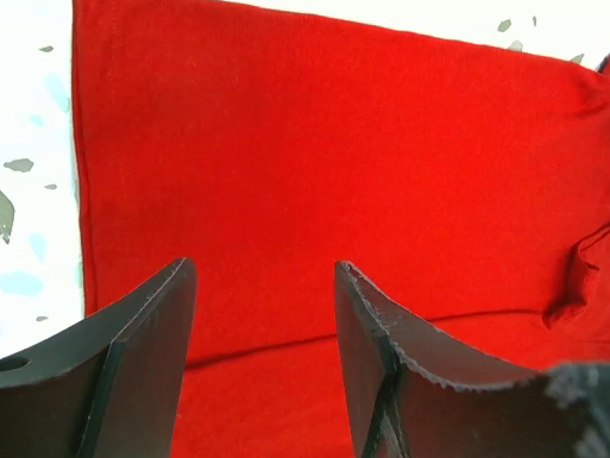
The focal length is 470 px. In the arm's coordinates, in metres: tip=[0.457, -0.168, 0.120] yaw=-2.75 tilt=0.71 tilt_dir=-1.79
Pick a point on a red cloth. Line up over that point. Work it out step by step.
Red cloth: at (269, 145)
Going straight down, the gripper lands at: (179, 186)
Gap right in the image ≈ 0.052 m
Gap up in the image ≈ 0.018 m
Image right, in the arm's axes = (cos(yaw), sin(yaw)) = (cos(-2.75), sin(-2.75)) = (-0.924, -0.382)
Image up, in the arm's axes = (-sin(yaw), cos(yaw)) = (0.382, -0.924)
Move = gap right × image right + gap up × image up = 0.052 × (-0.924, -0.382) + 0.018 × (0.382, -0.924) = (-0.041, -0.036) m
Goal = tip + move = (0.457, -0.168) + (-0.041, -0.036) = (0.416, -0.204) m
Distance to move = √((-0.041)² + (-0.036)²) = 0.055 m
Already lined up (within 0.02 m)? 0.055 ≥ 0.02, so no
